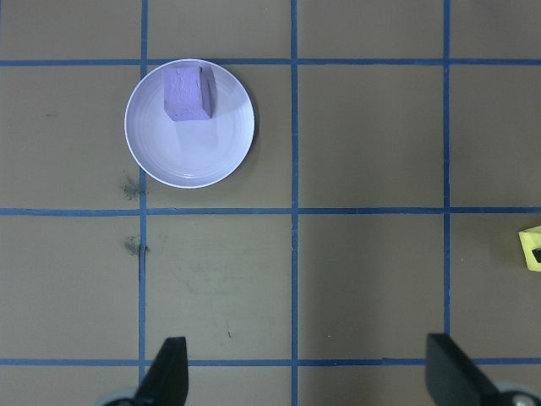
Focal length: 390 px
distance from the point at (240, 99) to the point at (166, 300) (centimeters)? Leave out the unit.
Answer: 33.8
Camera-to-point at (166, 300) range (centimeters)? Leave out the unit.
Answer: 61.8
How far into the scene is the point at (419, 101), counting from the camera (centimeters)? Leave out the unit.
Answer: 62.4
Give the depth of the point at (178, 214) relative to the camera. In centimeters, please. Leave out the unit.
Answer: 62.1
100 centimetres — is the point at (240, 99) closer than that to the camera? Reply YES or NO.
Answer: YES
